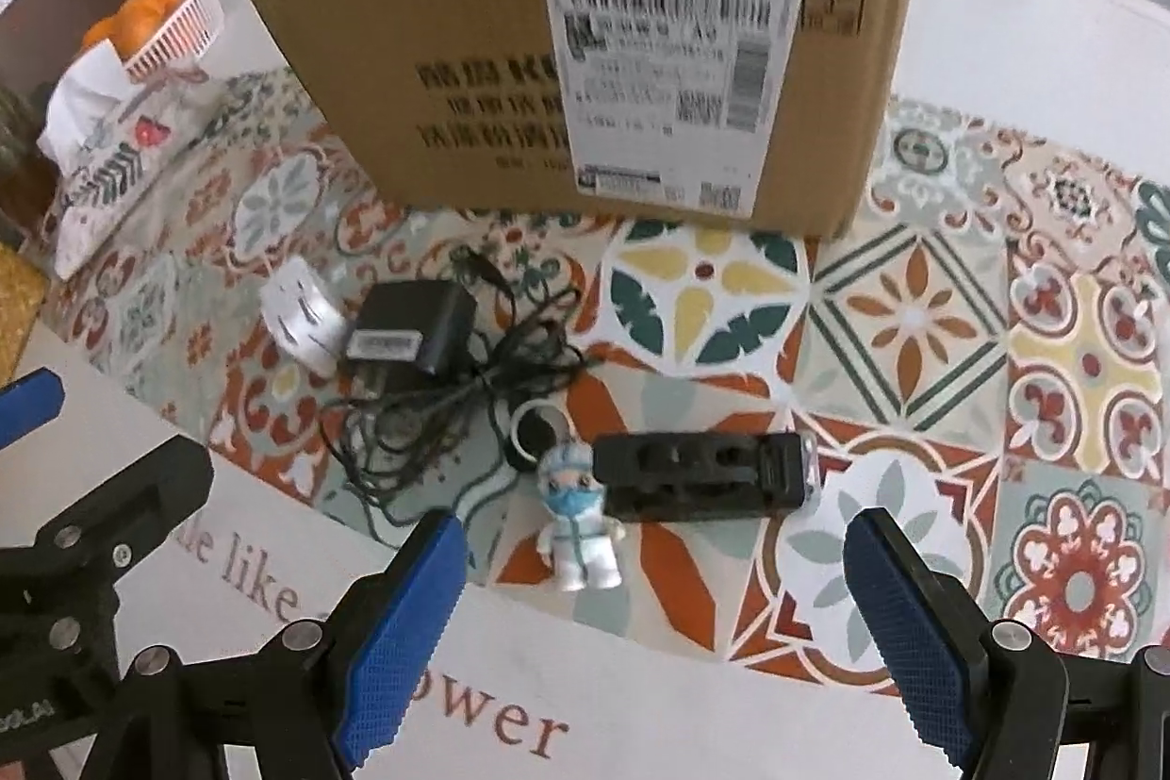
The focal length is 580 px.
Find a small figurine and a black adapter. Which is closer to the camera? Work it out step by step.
Small figurine: pixel (581, 540), depth ≈ 18.8 cm
Black adapter: pixel (413, 328), depth ≈ 21.3 cm
Depths: 18.8 < 21.3
Closer: small figurine
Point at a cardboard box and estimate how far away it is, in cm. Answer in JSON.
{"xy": [408, 13], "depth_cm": 15.8}
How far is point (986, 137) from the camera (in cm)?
26.5
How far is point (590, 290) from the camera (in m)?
0.249
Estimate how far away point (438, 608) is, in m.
0.094
